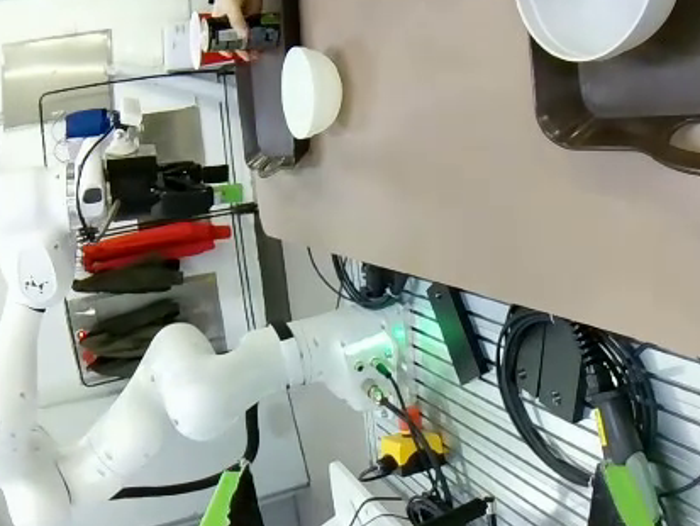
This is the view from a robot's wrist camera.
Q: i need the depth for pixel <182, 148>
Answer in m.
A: about 4.011 m
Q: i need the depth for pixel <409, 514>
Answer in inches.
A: about 38.9 in
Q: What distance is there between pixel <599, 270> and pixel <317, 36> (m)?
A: about 0.536 m
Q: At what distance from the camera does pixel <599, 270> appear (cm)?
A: about 39.5 cm
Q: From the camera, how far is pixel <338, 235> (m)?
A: about 0.817 m
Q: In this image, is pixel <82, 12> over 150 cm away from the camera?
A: yes
